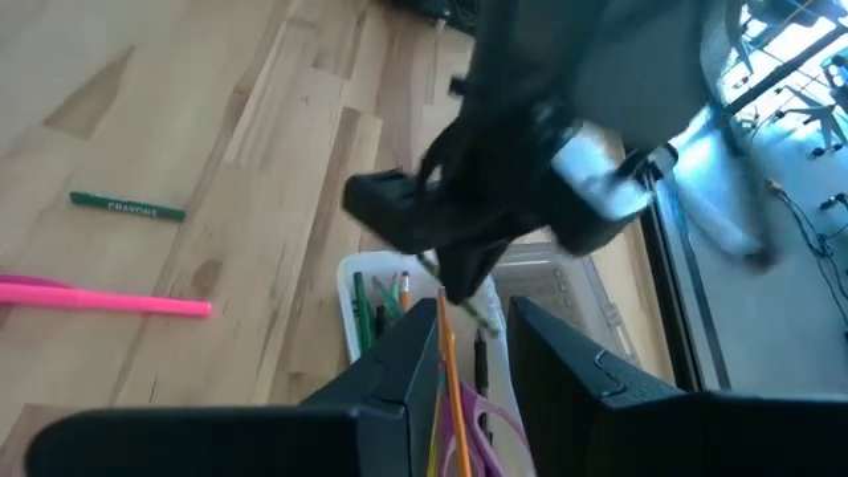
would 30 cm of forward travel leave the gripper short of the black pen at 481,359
no
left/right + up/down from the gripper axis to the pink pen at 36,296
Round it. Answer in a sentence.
Shift 26 cm left and 7 cm down.
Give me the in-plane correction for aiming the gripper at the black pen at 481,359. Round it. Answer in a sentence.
Shift 3 cm right and 17 cm down.
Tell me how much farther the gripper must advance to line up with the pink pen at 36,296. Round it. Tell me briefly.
Roughly 14 cm ahead of the tips.
